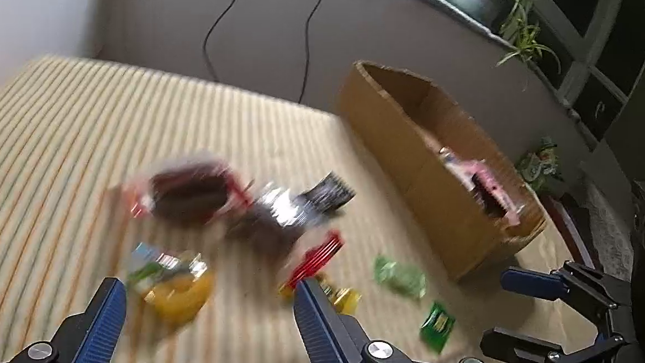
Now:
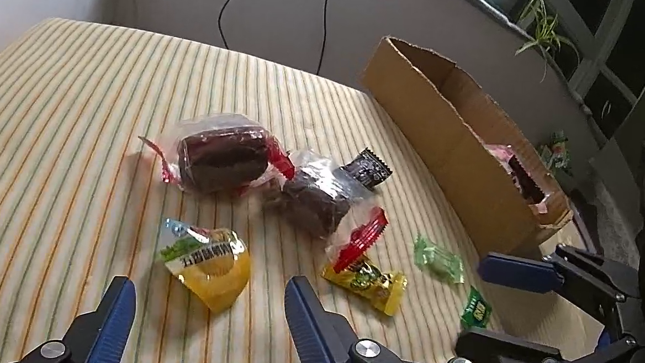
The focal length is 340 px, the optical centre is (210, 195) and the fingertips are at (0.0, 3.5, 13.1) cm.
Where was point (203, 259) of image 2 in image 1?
[169, 277]
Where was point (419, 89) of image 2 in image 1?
[386, 113]
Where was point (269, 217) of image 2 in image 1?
[232, 241]
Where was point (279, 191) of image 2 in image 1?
[241, 218]
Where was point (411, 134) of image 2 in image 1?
[382, 156]
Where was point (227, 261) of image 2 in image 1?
[190, 280]
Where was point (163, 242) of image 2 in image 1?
[135, 264]
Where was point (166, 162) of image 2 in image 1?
[140, 195]
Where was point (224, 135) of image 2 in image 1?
[189, 172]
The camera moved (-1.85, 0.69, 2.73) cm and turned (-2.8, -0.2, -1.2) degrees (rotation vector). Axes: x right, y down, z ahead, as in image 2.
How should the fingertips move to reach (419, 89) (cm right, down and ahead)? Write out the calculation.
In image 1: (386, 113)
Lens distortion: too large to triangulate
Depth ≈ 26.1 cm
Right of the camera ≈ 19.4 cm
Down from the camera ≈ -9.9 cm
From the fingertips = (right, down, depth) − fingertips = (19.4, -9.9, 26.1) − (0.0, 3.5, 13.1) = (19.4, -13.4, 13.0) cm
If I closed now, would that point be between the fingertips? no
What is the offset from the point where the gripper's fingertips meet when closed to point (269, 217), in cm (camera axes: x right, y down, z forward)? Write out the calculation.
In image 1: (232, 241)
Lens distortion: small
Corrected for the turn = (232, 241) rotated by (2.8, 0.2, 1.2) degrees = (232, 225)
Shift in x = 232 − 269 = -37 px
Pixels from centre = 232 − 210 = 22 px
Depth = (focal length × move right − pixels from centre × move ahead) ÷ shift = (340 × (-1.85) − 22 × 2.73) ÷ (-37) = (-629 − 60.06) ÷ (-37) = -689.06 ÷ (-37) = 18.6 cm
Right of the camera = (x − centre x) × depth ÷ focal length = (269 − 210) × 18.6 ÷ 340 = 3.2 cm
Down from the camera = (y − centre y) × depth ÷ focal length = (217 − 195) × 18.6 ÷ 340 = 1.2 cm
From the fingertips = (right, down, depth) − fingertips = (3.2, 1.2, 18.6) − (0.0, 3.5, 13.1) = (3.2, -2.3, 5.5) cm
If I closed now, would that point be between the fingertips? no
